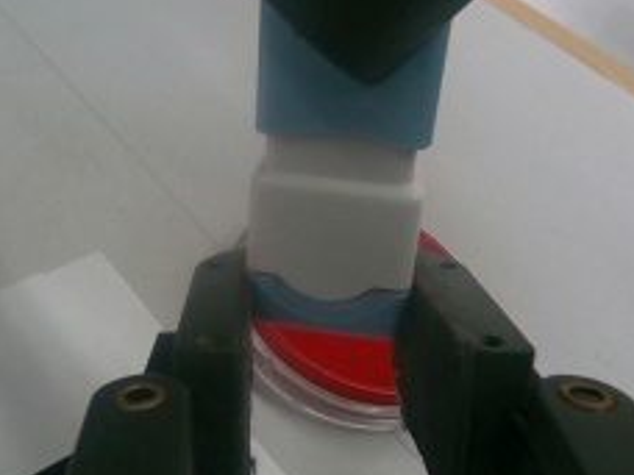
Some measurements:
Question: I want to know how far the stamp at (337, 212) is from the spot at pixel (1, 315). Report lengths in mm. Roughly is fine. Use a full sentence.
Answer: The actual distance between the stamp at (337, 212) and the spot at pixel (1, 315) is close to 118 mm.

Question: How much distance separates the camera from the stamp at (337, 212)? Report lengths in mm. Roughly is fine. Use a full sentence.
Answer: The distance between the camera and the stamp at (337, 212) comes out to 80 mm.

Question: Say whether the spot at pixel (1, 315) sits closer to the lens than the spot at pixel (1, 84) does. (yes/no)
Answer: yes

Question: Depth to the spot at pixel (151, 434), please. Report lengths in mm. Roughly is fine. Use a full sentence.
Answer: The spot at pixel (151, 434) appears at a camera distance of 60 mm.

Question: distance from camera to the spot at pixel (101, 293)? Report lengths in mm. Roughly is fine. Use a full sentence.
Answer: In camera coordinates, the spot at pixel (101, 293) has a depth of 170 mm.

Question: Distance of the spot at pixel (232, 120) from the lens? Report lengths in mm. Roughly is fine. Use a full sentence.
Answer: From the lens, the spot at pixel (232, 120) is about 245 mm away.

